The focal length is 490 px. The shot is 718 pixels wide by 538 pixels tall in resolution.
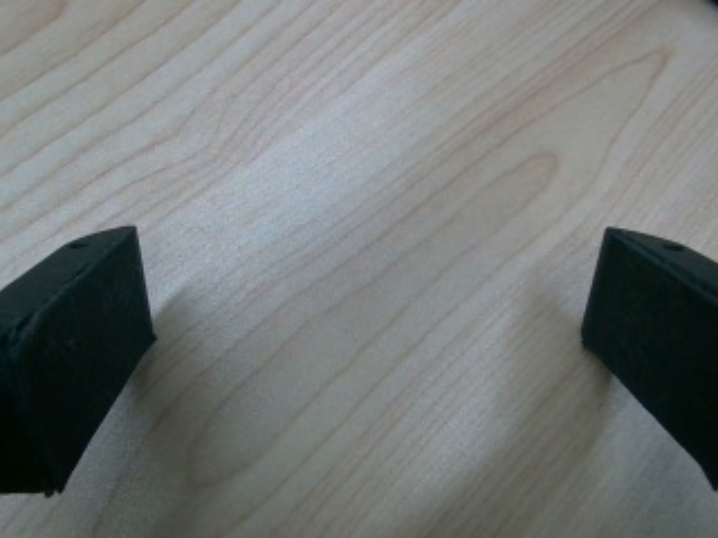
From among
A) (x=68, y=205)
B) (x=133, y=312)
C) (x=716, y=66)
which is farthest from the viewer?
(x=716, y=66)

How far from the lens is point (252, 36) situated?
0.416ft

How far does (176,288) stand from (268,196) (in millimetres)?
28

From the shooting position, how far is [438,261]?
104mm

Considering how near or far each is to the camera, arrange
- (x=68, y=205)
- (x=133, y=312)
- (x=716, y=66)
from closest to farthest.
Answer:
(x=133, y=312) < (x=68, y=205) < (x=716, y=66)

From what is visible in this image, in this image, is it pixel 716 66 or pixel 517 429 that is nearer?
pixel 517 429

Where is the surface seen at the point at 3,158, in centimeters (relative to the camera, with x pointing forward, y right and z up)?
(10.9, -8.3, 2.6)

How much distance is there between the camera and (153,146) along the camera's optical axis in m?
0.112

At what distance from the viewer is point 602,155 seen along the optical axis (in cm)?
11.8

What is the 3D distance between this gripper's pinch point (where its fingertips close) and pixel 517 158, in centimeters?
4.4

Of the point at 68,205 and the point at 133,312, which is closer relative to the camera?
the point at 133,312

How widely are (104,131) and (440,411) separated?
99 millimetres

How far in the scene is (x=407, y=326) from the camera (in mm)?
99

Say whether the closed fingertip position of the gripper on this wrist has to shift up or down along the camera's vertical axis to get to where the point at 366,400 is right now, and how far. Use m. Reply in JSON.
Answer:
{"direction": "down", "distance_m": 0.029}

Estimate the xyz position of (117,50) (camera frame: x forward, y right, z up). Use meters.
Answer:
(0.123, -0.063, 0.057)

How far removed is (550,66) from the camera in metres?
0.128

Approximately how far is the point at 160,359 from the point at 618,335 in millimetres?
82

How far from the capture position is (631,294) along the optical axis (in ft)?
0.249

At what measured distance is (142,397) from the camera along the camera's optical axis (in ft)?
0.296

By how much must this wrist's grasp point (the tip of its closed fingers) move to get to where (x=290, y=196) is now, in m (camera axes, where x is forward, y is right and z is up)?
(0.001, -0.015, 0.012)

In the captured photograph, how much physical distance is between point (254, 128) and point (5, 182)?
58 millimetres

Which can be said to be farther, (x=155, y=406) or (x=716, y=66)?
(x=716, y=66)

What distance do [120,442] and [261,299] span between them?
0.037 metres

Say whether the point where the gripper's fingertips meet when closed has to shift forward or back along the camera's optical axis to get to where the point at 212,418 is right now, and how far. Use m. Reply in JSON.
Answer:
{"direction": "back", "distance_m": 0.018}

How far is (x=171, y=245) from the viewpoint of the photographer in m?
0.103

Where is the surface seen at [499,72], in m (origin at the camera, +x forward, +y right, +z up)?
(0.126, 0.036, 0.050)
